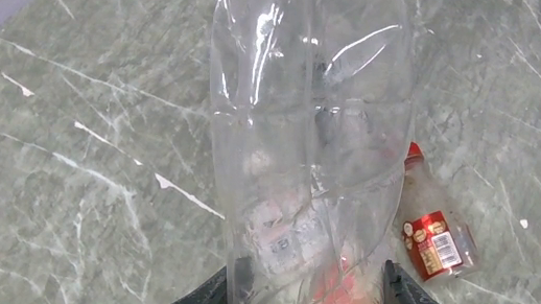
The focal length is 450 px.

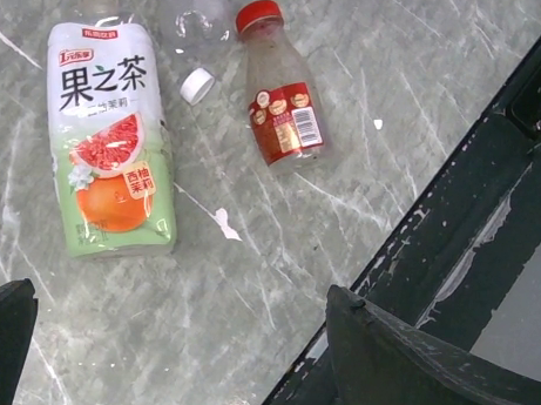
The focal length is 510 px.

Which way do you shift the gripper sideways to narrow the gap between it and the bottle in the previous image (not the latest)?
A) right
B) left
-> A
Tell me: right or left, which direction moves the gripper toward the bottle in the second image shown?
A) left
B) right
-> A
